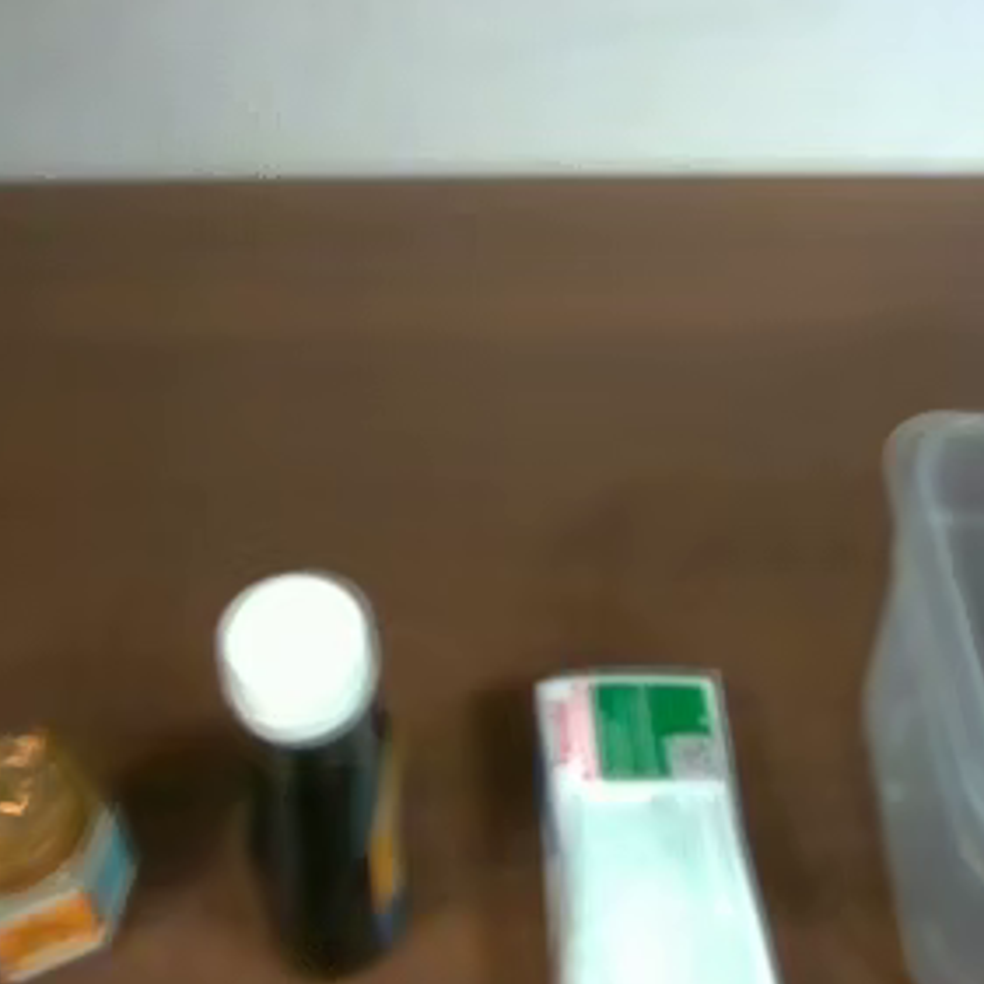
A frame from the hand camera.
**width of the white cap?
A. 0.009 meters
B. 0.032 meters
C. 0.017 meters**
B

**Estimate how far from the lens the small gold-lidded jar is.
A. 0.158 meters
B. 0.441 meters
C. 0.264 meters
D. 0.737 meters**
C

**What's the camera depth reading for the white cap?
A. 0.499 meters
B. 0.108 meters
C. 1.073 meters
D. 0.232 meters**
D

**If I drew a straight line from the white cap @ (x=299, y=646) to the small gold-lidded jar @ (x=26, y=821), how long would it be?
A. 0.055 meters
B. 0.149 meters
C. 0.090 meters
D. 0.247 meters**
C

